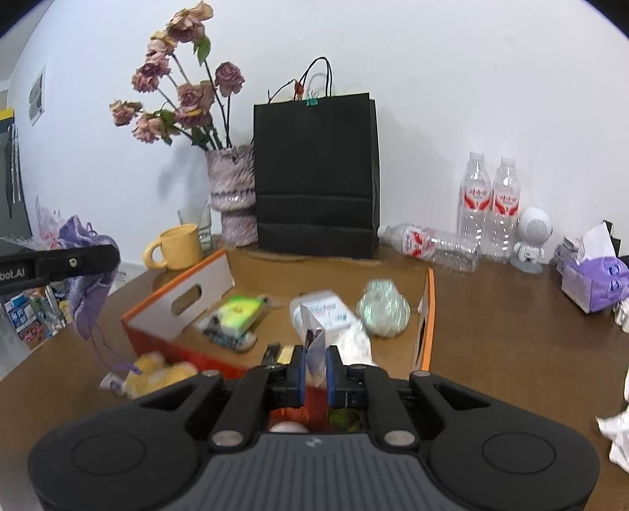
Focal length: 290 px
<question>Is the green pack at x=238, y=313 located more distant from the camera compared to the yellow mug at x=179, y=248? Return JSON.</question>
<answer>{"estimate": false}</answer>
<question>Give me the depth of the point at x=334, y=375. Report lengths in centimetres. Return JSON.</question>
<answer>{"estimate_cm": 10.3}</answer>
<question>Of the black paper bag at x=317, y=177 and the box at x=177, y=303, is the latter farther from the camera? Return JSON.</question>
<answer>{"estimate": false}</answer>
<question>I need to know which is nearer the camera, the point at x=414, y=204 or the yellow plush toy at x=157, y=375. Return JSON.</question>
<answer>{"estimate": "yellow plush toy at x=157, y=375"}</answer>
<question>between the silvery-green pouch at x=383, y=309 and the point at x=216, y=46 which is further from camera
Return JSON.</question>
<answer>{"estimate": "point at x=216, y=46"}</answer>
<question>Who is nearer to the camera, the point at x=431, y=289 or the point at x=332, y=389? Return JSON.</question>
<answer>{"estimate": "point at x=332, y=389"}</answer>
